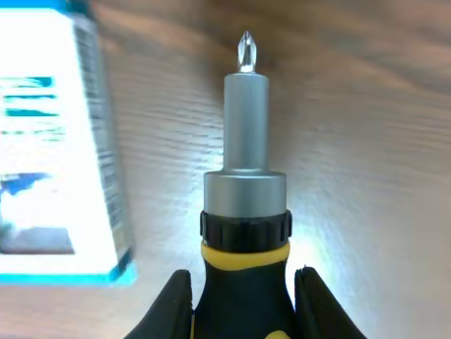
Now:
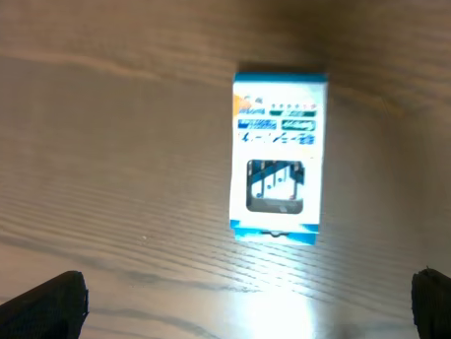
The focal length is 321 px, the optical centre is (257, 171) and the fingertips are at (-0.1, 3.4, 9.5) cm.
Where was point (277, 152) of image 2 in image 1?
[13, 158]
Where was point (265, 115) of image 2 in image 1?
out of view
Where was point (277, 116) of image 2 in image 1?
out of view
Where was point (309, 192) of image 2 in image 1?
[88, 221]
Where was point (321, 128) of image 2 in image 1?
[81, 108]
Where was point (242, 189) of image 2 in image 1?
out of view
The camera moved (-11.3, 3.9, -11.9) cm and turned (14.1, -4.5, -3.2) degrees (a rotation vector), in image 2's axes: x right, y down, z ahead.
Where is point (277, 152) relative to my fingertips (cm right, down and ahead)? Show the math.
In image 1: (13, 158)
Lens distortion: small
Corrected for the turn = (13, 158) rotated by (-14.1, 4.5, 3.2) degrees = (46, 224)
Parallax in x = 46 - 277 = -231 px
Pixels from centre = 46 - 257 = -211 px
Depth = (focal length * move right - pixels from centre * move ahead) / parallax = (321 * (-11.3) - (-211) * (-11.9)) / (-231) = (-3627.3 - 2510.9) / (-231) = -6138.2 / (-231) = 26.6 cm
Right of the camera = (x - centre x) * depth / focal length = (277 - 257) * 26.6 / 321 = 1.7 cm
Down from the camera = (y - centre y) * depth / focal length = (152 - 171) * 26.6 / 321 = -1.6 cm
Offset = (right, down, depth) - fingertips = (1.7, -1.6, 26.6) - (-0.1, 3.4, 9.5) = (1.8, -5.0, 17.1) cm
If I closed now, would that point be between the fingertips? no
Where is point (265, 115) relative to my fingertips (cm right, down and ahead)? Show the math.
In image 1: out of view, so can't triangulate
Depth: about 26.2 cm
Right of the camera = (x - centre x) * depth / focal length = (265 - 257) * 26.2 / 321 = 0.7 cm
Down from the camera = (y - centre y) * depth / focal length = (115 - 171) * 26.2 / 321 = -4.6 cm
Offset = (right, down, depth) - fingertips = (0.7, -4.6, 26.2) - (-0.1, 3.4, 9.5) = (0.8, -8.0, 16.7) cm
If I closed now, would that point be between the fingertips? no
